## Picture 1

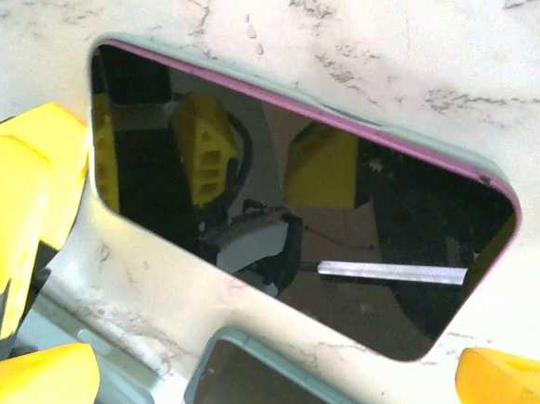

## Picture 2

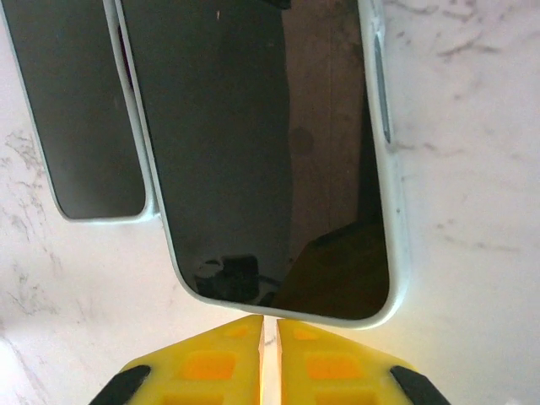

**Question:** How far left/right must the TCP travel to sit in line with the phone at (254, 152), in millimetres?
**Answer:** Probably 5 millimetres left.

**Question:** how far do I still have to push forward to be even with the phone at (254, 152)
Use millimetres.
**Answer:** Approx. 11 millimetres.

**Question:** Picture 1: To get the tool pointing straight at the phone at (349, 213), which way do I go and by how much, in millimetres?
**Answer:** Adjust 22 millimetres right and 28 millimetres up.

